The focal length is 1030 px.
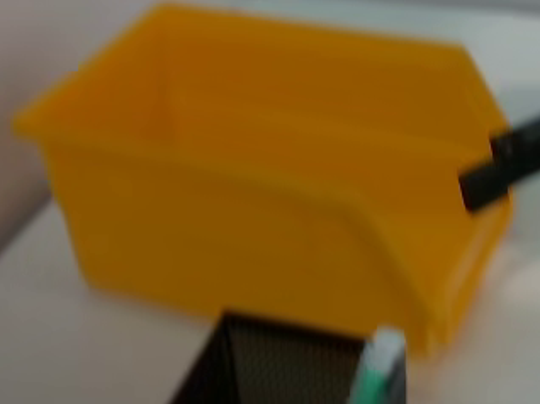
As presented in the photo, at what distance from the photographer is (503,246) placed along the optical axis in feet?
1.976

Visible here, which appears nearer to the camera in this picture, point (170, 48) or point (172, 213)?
point (172, 213)

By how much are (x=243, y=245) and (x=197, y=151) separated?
0.142 meters

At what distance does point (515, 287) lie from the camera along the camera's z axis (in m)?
0.573

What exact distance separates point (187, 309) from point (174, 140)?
0.116 metres

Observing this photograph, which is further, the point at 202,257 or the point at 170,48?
the point at 170,48

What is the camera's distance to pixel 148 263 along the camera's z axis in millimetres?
536

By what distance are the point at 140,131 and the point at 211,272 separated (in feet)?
0.365

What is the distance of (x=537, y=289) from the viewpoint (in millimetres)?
571

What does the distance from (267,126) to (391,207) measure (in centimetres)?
8.4

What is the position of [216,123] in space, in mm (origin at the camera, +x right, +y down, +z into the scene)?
(-31, -46, 600)

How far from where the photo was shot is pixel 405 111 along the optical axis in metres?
0.543

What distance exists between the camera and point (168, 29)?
58.7 centimetres

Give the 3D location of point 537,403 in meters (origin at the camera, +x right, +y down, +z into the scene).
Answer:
(0.128, 0.096, 0.501)

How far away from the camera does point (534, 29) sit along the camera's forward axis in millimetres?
820

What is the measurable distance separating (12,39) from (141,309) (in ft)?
0.562

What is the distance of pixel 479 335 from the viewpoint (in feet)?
1.782

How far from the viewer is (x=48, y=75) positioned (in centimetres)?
62.8

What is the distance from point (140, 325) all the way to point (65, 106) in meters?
0.127

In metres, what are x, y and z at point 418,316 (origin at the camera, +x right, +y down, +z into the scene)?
(0.069, 0.053, 0.481)
